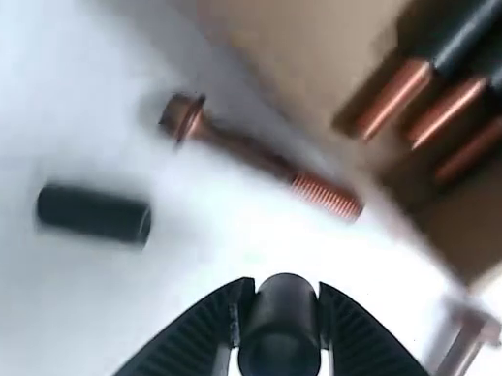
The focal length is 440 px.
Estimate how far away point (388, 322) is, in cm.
18.3
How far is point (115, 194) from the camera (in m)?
0.159
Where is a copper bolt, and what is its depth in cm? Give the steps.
Pixel: (183, 121)
Opposite edges: (166, 108), (355, 196)
Apparent size = √((355 - 166)² + (196 - 108)²) = 208 px
True size ≈ 7.3 cm
Depth = focal length · true size / apparent size = 440 · 7.3 / 208 = 15.4 cm
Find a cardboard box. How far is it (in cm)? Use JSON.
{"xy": [321, 55], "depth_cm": 15.4}
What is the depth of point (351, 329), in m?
0.112
